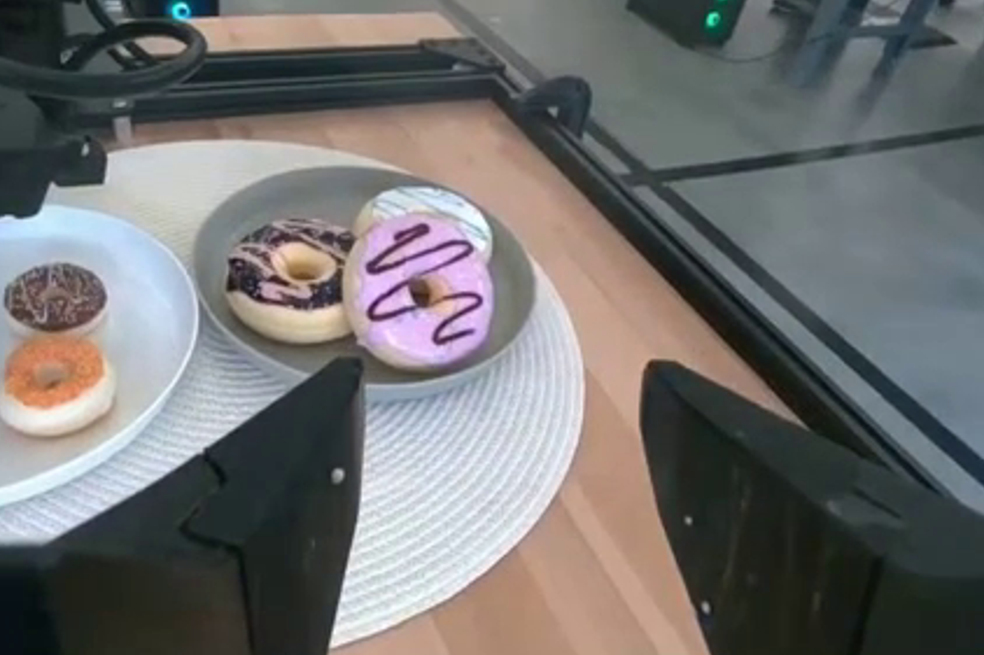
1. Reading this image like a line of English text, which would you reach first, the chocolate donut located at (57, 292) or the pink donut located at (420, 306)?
The chocolate donut.
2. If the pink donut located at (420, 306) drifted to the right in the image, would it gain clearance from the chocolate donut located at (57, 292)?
Yes.
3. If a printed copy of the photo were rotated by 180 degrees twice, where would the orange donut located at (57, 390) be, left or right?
Left.
